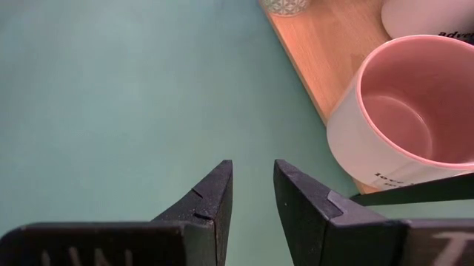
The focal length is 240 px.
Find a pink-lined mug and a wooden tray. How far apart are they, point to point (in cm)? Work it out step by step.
Pink-lined mug: at (401, 124), depth ≈ 22.5 cm
Wooden tray: at (331, 35), depth ≈ 29.3 cm
Offset across the image ≈ 11.7 cm
Depth offset = 29.3 - 22.5 = 6.8 cm
Straight-line distance = sqrt(offset across the image^2 + depth offset^2) = sqrt(11.7^2 + 6.8^2) = 13.5 cm
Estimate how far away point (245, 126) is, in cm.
31.4
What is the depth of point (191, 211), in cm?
6.2
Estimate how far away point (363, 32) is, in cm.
28.9
